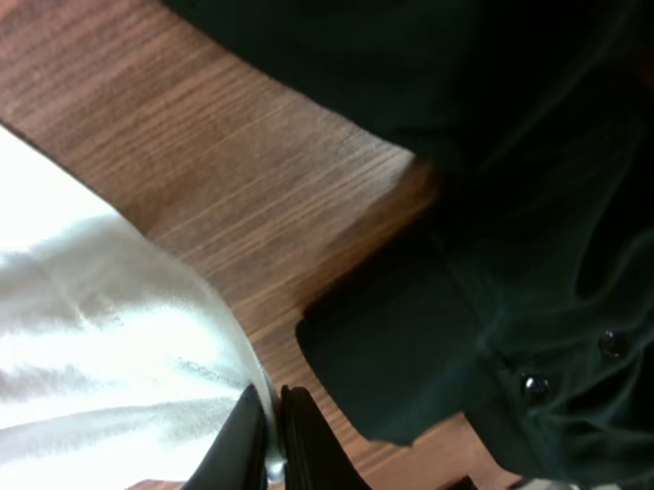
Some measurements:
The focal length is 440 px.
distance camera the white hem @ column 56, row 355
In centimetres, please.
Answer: 13.4 centimetres
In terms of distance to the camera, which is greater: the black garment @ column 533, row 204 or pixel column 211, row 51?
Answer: The black garment @ column 533, row 204
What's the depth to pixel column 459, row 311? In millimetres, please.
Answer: 153 millimetres
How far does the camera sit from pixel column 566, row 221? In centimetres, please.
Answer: 13.9 centimetres
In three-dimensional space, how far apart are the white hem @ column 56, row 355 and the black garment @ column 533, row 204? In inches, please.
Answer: 6.2 inches
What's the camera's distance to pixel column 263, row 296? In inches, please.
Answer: 6.2 inches
